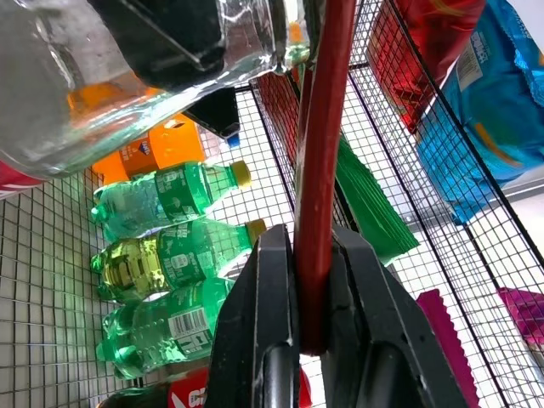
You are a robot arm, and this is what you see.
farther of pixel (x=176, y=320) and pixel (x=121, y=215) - Pixel (x=121, y=215)
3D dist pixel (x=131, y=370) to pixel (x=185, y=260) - 9.8 cm
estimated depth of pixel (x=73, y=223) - 28.9 cm
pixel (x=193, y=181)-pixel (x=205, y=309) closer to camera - Pixel (x=205, y=309)
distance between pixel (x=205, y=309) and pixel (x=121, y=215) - 13.2 cm
